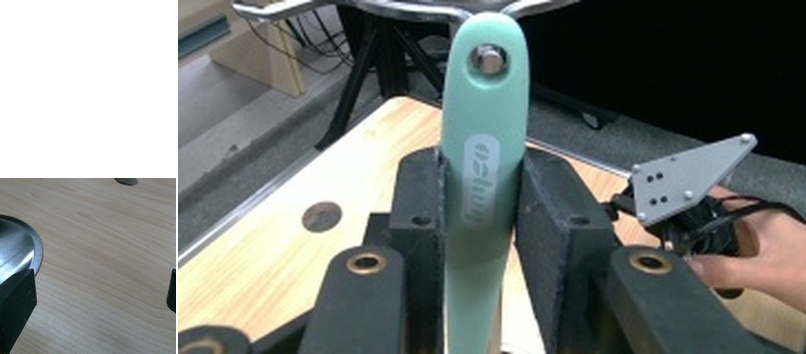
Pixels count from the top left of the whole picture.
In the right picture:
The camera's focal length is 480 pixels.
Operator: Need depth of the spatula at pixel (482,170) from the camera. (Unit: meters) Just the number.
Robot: 0.106
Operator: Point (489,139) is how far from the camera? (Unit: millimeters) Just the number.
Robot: 100
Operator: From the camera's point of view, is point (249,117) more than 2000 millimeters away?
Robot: Nope.
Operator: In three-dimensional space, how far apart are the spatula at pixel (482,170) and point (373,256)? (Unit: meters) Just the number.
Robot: 0.041
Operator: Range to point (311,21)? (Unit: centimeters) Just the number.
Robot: 188.4
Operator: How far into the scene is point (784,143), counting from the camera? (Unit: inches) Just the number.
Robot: 52.8
